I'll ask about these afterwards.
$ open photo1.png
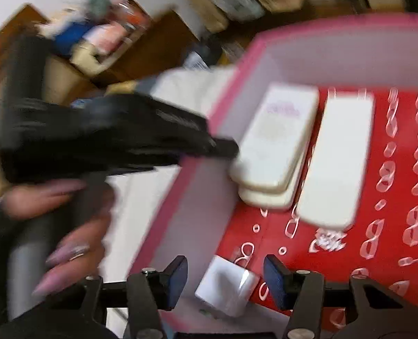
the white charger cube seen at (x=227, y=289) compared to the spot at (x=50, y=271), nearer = spot at (x=50, y=271)
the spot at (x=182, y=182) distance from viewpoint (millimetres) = 200
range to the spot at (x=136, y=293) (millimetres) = 74
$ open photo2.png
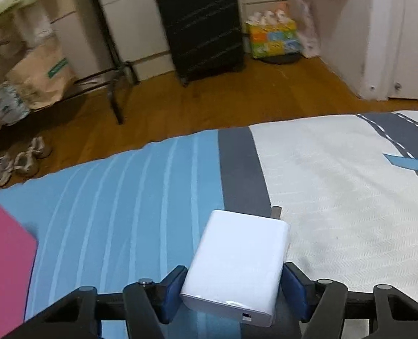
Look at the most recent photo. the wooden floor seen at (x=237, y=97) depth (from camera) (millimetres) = 1156
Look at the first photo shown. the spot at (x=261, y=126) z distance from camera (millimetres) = 240
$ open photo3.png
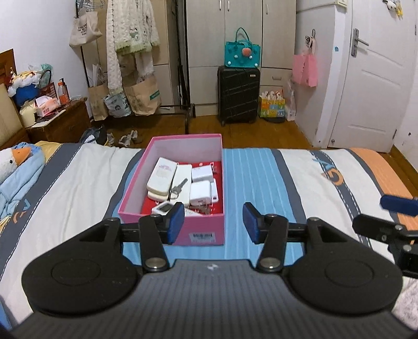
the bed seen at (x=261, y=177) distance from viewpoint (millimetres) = 561
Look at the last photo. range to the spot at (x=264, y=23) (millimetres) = 1407
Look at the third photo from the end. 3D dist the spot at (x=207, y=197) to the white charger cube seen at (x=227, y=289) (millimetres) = 81
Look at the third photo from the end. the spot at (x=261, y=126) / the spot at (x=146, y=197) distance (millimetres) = 235
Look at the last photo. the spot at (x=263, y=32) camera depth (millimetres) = 1465
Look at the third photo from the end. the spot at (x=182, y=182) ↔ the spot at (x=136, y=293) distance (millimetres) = 130
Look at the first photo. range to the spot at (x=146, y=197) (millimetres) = 399
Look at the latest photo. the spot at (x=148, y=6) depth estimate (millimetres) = 1186
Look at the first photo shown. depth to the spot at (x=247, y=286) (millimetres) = 190
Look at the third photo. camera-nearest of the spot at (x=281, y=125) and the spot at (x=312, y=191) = spot at (x=312, y=191)
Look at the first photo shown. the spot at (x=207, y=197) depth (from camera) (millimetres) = 218
